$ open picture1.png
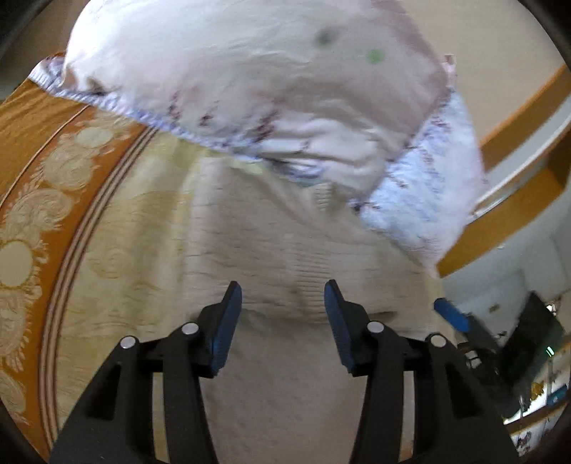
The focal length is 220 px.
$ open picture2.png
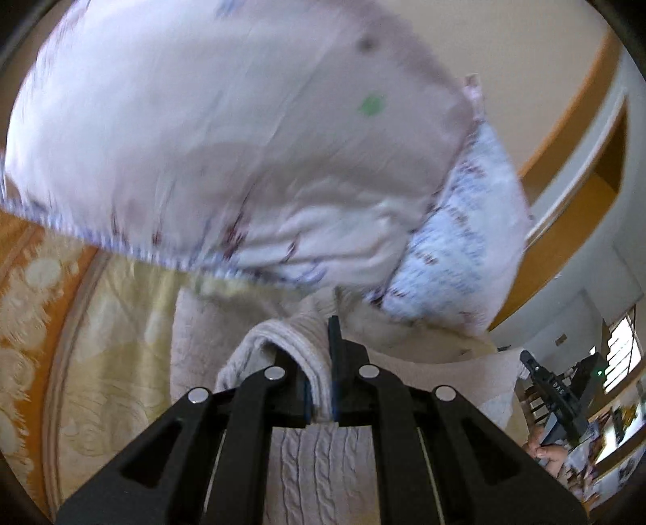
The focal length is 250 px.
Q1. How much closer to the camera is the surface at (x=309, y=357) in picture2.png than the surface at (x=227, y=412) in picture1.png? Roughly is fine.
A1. 2 cm

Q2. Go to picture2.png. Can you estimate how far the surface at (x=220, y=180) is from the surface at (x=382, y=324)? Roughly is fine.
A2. 27 cm

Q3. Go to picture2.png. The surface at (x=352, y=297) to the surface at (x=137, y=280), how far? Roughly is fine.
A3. 24 cm

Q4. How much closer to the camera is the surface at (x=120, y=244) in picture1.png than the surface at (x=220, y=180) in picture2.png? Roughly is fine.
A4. 3 cm

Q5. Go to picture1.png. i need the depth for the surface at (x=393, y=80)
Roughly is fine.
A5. 20 cm

